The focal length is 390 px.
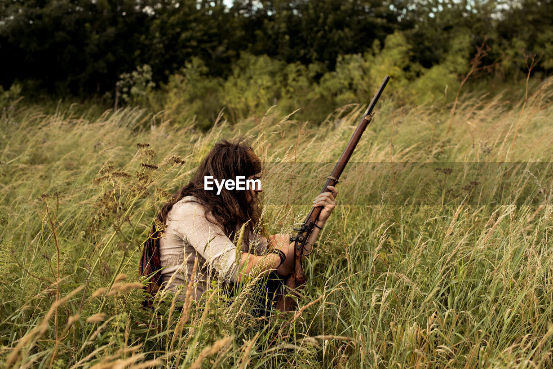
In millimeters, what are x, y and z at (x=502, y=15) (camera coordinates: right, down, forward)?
(9479, -7081, 16366)

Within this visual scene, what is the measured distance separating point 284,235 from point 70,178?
91.3 inches

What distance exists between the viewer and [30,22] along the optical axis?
36.4 feet

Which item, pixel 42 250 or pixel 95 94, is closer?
pixel 42 250

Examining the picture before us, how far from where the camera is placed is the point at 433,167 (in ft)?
11.7

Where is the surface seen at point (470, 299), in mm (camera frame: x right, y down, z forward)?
(954, 567, 1922)

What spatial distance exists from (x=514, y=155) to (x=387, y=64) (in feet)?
21.2

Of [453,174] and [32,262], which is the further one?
[453,174]

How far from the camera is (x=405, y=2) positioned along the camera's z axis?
47.0 ft

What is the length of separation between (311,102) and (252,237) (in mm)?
8093

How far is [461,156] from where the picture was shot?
3.77 metres

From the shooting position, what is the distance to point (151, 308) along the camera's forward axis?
1.69 meters

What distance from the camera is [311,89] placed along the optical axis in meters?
11.5

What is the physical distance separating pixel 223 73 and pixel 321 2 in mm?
4172

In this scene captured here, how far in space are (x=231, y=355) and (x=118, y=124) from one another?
15.8 ft

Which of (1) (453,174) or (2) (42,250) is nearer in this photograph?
(2) (42,250)

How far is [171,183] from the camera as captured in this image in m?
2.81

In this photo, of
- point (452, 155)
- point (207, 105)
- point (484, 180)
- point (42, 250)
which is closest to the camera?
point (42, 250)

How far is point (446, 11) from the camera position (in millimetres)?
14229

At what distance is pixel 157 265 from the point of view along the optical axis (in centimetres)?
197

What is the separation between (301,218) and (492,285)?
1.08 metres

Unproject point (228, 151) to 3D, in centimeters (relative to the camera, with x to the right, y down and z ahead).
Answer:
(-26, -18, 214)

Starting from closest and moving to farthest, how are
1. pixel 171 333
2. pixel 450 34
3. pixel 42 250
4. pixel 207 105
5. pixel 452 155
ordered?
pixel 171 333, pixel 42 250, pixel 452 155, pixel 207 105, pixel 450 34
